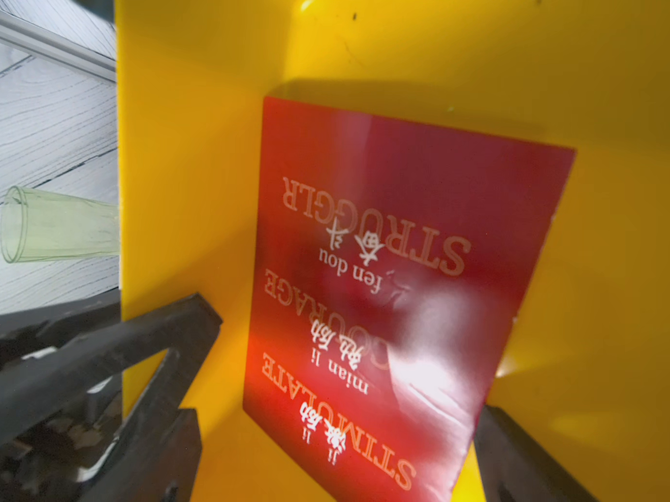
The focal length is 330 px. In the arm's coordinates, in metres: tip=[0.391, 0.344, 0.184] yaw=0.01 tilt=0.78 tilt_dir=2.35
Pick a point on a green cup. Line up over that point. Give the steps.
Green cup: at (53, 226)
Going straight down, the gripper lands at: (365, 398)
Offset right in the picture ~ -0.426 m
Offset up in the picture ~ 0.068 m
Picture right, in the arm's axes = (cos(yaw), sin(yaw)) = (cos(0.01), sin(0.01)) = (1.000, 0.010)
Picture up, in the arm's axes = (-sin(yaw), cos(yaw)) = (-0.010, 1.000)
Move = offset right * picture right + offset up * picture up = -0.426 * (1.000, 0.010) + 0.068 * (-0.010, 1.000) = (-0.427, 0.064) m
New position = tip + move = (0.391, 0.344) + (-0.427, 0.064) = (-0.036, 0.408) m
Distance to move = sqrt((-0.427)**2 + 0.064**2) = 0.432 m
Already lined up (within 0.02 m)? 0.432 >= 0.02, so no
